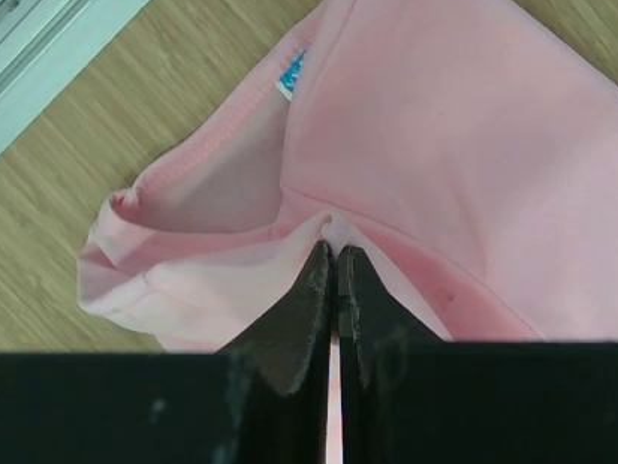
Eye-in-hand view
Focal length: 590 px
Operator: please estimate depth for pixel x=243, y=66
[inches] Number only.
Robot: 10
Operator: Pixel x=246, y=246 is how far from the camera? [inches] Number only.
Robot: 10
Operator: Work out how far pixel x=362, y=44 is from the camera's viewpoint. [inches] Number only.
Robot: 10
